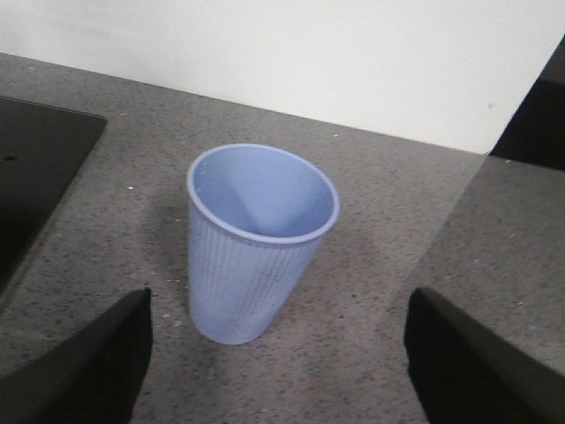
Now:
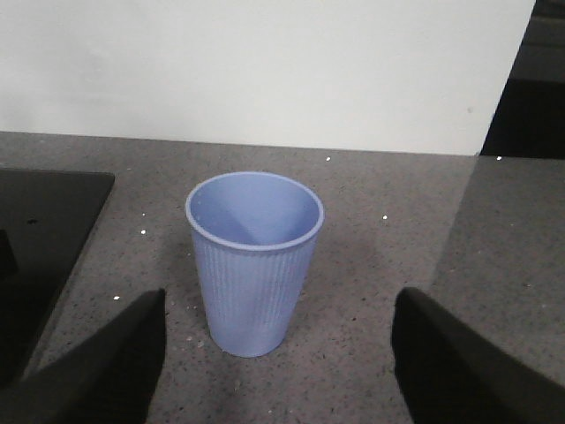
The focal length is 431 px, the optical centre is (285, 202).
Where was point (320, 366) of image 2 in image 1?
[300, 363]
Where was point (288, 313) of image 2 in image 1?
[276, 307]
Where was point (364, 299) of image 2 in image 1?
[354, 295]
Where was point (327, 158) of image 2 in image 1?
[335, 135]
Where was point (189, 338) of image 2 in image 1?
[166, 315]
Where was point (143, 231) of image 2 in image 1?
[130, 187]
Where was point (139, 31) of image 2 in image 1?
out of view
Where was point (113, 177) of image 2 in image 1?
[105, 121]
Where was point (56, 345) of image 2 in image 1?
[22, 304]
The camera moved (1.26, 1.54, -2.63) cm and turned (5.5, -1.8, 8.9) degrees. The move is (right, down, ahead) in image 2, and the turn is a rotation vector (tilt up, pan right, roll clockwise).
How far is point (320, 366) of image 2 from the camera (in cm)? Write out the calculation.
Match in image 1: (300, 363)
Lens distortion: small
Corrected for the turn = (300, 363) rotated by (-5.5, 1.8, -8.9) degrees = (344, 407)
Shift in y = 407 - 366 = 41 px
Pixels from centre = 407 - 202 = 205 px
Depth = (focal length * move down - pixels from centre * move ahead) / shift = (431 * 1.54 - 205 * (-2.63)) / 41 = (663.74 - (-539.15)) / 41 = 1202.89 / 41 = 29.3 cm
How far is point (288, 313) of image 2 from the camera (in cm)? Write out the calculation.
Match in image 1: (276, 307)
Lens distortion: small
Corrected for the turn = (276, 307) rotated by (-5.5, 1.8, -8.9) degrees = (310, 351)
Shift in y = 351 - 313 = 38 px
Pixels from centre = 351 - 202 = 149 px
Depth = (focal length * move down - pixels from centre * move ahead) / shift = (431 * 1.54 - 149 * (-2.63)) / 38 = (663.74 - (-391.87)) / 38 = 1055.61 / 38 = 27.8 cm
